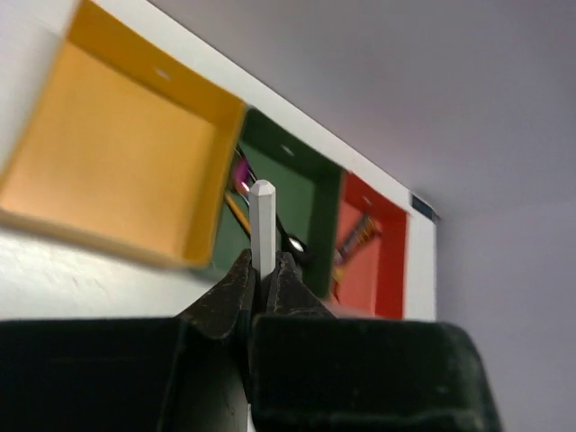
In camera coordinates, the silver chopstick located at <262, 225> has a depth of 10.5 centimetres.
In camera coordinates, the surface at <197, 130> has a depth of 43.5 centimetres.
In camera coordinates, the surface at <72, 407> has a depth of 2.9 centimetres.
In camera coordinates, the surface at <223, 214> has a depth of 43.9 centimetres.
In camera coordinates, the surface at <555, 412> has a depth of 61.3 centimetres.
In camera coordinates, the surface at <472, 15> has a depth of 38.0 centimetres.
